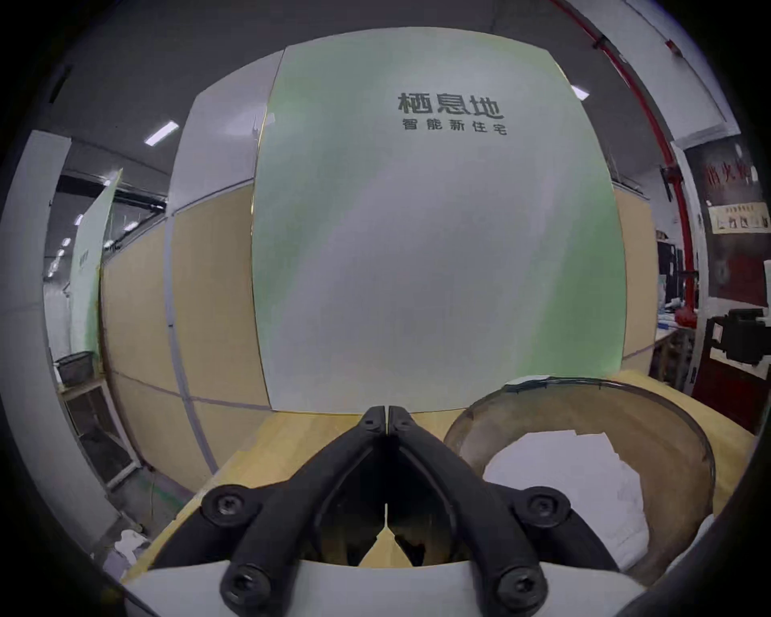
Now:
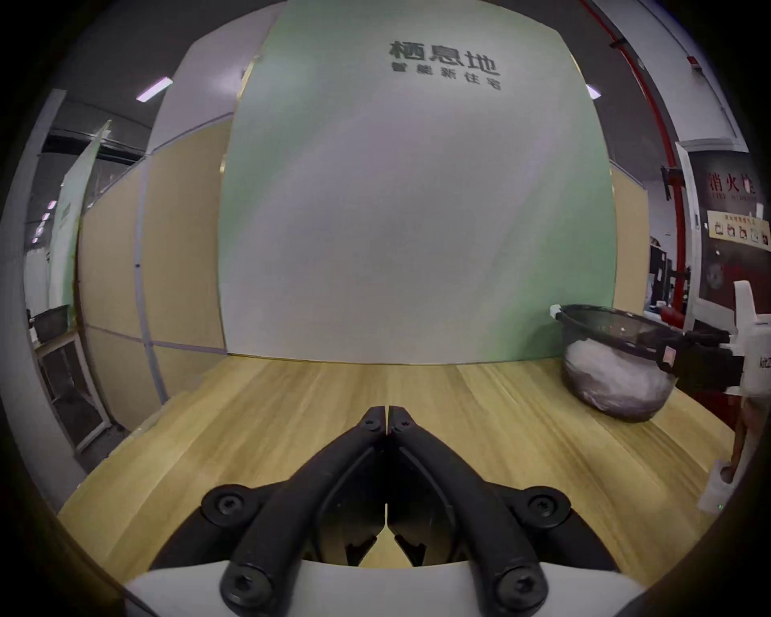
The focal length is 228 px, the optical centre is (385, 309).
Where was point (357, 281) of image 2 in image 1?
[393, 342]
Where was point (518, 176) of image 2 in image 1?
[532, 223]
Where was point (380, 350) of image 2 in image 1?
[418, 400]
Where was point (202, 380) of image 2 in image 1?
[253, 437]
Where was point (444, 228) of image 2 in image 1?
[469, 286]
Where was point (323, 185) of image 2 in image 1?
[354, 253]
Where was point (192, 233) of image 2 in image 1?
[226, 298]
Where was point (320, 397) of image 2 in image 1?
hidden
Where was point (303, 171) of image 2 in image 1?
[332, 240]
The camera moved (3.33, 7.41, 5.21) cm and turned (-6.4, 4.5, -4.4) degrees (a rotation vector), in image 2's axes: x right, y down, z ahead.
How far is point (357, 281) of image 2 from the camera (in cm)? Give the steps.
Same point in image 1: (393, 342)
Lens distortion: small
Without the rotation = (393, 342) rotated by (6.4, -4.5, 4.4) degrees = (374, 316)
Parallax in y = 316 − 281 = 35 px
Pixels from centre = 316 − 309 = 7 px
Depth = (focal length × move down − pixels from centre × move ahead) ÷ parallax = (228 × 7.41 − 7 × 5.21) ÷ 35 = (1689.48 − 36.47) ÷ 35 = 1653.01 ÷ 35 = 47.2 cm
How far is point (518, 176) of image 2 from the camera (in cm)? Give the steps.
Same point in image 1: (532, 223)
Lens distortion: too large to triangulate
Depth ≈ 42.3 cm
